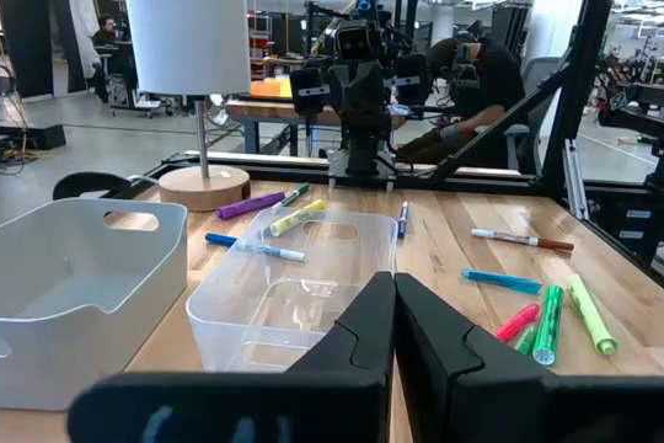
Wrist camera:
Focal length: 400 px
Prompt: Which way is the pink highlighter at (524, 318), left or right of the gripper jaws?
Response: right

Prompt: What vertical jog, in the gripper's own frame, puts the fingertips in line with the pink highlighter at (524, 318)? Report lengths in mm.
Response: down 159 millimetres

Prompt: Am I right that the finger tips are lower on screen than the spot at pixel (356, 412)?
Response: no

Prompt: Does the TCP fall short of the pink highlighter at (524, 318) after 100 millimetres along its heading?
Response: yes

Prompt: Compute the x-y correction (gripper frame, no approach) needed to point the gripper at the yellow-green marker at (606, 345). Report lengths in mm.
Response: right 203 millimetres and down 160 millimetres

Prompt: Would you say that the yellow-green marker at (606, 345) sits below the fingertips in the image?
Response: yes

